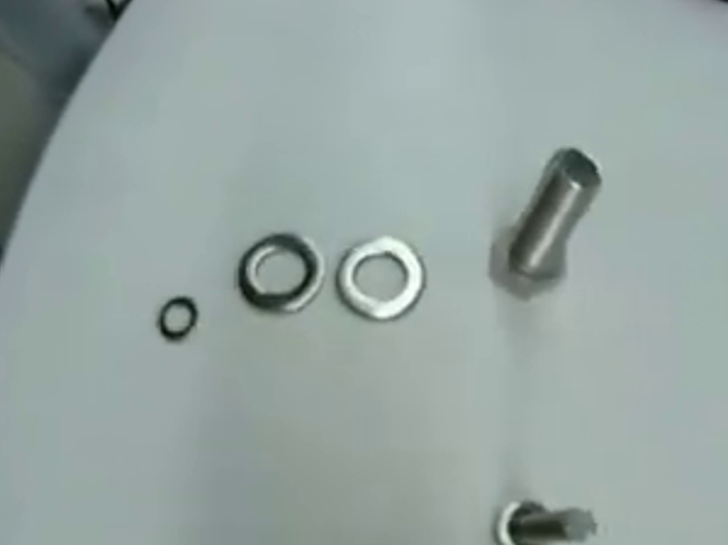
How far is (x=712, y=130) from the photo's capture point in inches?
10.22

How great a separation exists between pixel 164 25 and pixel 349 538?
0.328 meters

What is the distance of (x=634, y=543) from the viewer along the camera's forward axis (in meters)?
0.153

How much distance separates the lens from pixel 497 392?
0.183m

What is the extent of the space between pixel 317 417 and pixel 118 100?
8.74 inches

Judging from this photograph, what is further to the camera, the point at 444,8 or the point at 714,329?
the point at 444,8

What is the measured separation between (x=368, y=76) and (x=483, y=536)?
0.751 ft

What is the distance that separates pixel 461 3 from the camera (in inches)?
12.10

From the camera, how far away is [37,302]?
209mm

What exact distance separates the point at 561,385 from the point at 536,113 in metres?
0.148

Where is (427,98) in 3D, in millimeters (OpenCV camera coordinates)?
(30, -91, 258)

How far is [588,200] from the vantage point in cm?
15.5

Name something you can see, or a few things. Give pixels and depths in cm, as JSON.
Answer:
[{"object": "small bolt", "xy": [544, 526], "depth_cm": 12.6}]

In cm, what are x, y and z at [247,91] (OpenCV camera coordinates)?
(-6.5, -9.9, 26.4)

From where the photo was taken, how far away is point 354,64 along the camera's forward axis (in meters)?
0.273

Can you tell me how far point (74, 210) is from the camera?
232 mm

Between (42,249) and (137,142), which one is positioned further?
(137,142)

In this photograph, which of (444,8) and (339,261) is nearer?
(339,261)
